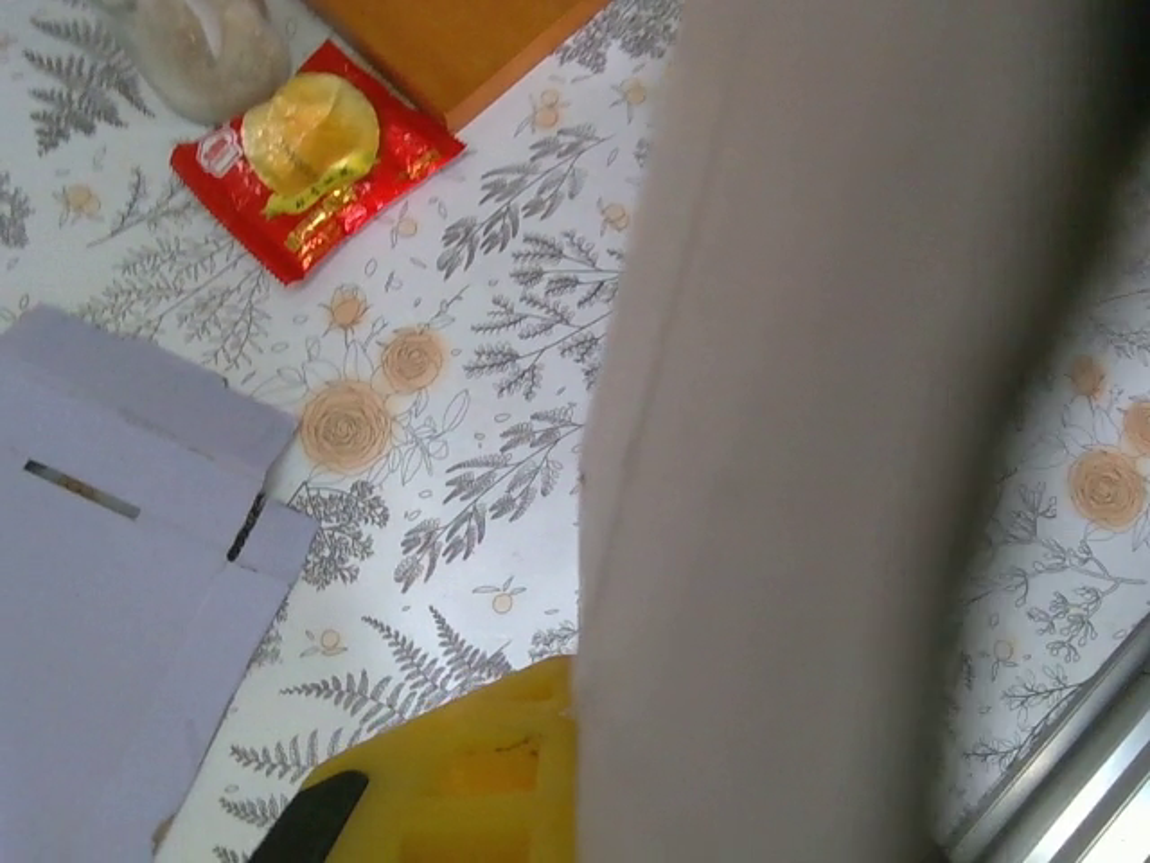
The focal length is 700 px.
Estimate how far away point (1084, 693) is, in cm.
31.6
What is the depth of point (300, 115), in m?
0.315
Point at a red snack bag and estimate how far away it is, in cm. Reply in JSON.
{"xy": [313, 157], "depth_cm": 31.6}
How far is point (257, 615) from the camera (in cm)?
28.8
